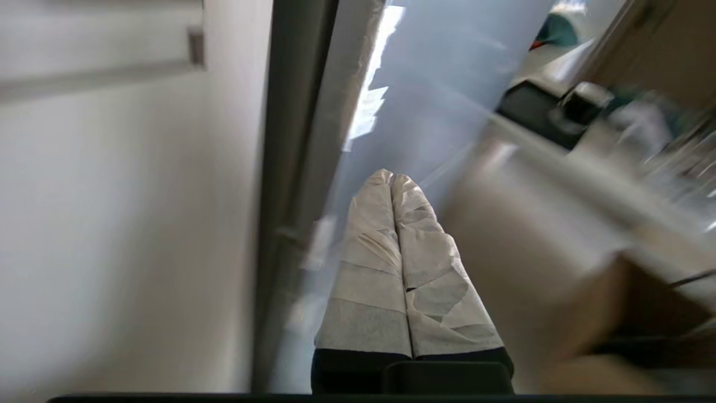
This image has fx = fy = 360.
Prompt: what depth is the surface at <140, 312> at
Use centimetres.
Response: 38.3 cm.

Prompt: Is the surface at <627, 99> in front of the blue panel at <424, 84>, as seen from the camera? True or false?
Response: False.

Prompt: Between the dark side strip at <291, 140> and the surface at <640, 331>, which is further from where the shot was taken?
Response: The surface at <640, 331>.

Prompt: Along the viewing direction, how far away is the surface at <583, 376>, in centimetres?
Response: 119.2 cm.

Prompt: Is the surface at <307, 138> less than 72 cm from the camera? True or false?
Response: True.

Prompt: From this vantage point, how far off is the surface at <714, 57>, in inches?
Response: 97.4 in.

